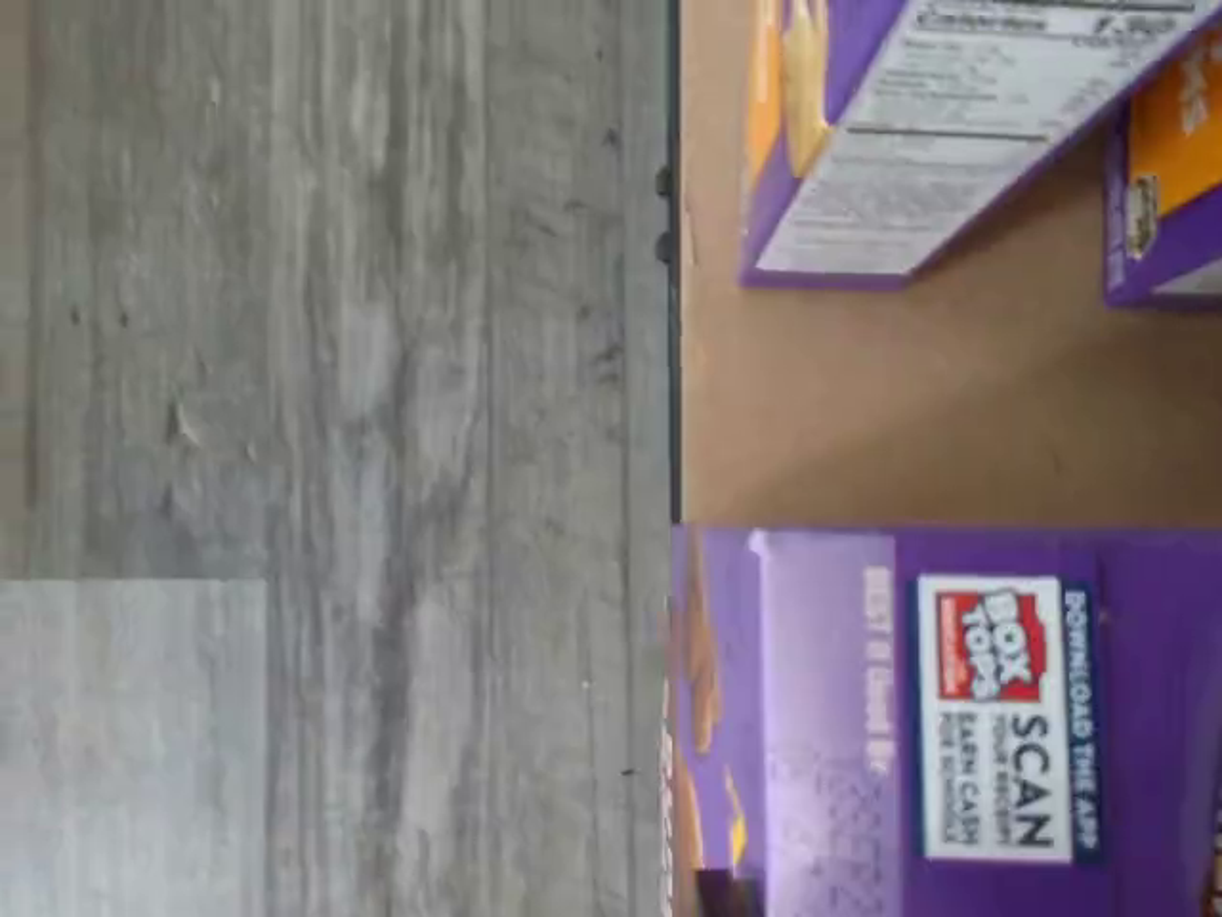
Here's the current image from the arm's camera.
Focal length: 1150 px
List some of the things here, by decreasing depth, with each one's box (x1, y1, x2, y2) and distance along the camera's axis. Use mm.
1. purple snack box: [1106, 29, 1222, 309], 299 mm
2. purple snack box: [741, 0, 1220, 288], 206 mm

